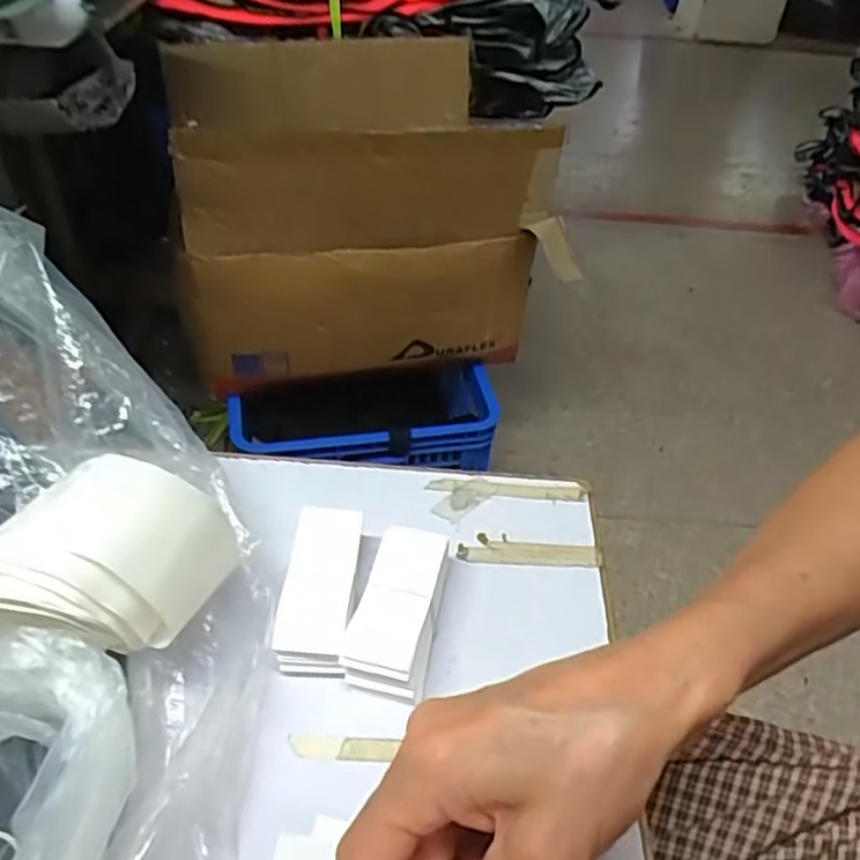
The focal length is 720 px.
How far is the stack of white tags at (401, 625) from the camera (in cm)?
33.6
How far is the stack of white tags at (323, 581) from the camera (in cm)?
34.2
